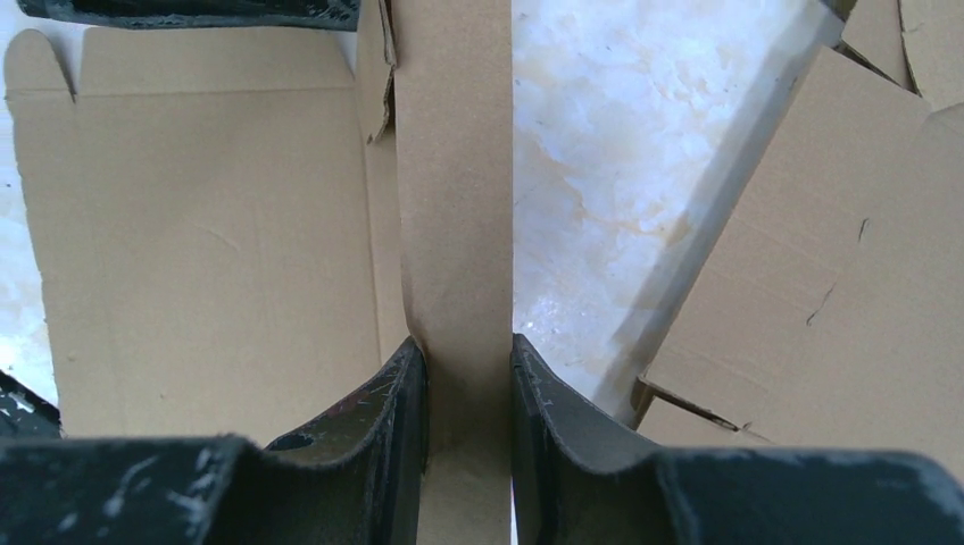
The cardboard at (812, 349) or the plain brown corrugated paper box at (239, 239) — which is the hand nearer to?
My pick is the plain brown corrugated paper box.
